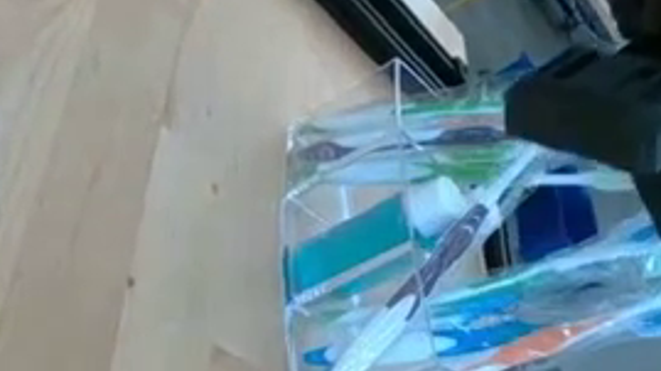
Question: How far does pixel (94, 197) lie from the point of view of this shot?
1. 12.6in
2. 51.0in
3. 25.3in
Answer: 1.

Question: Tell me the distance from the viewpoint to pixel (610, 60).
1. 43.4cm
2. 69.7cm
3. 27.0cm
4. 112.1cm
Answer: 3.

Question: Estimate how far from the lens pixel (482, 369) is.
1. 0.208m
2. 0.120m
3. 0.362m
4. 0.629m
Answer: 3.

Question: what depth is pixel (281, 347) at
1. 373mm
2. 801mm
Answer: 1.

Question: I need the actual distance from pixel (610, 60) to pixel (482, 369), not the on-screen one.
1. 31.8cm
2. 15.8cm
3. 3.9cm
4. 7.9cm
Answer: 2.

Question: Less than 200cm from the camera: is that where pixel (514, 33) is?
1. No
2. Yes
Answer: 1.

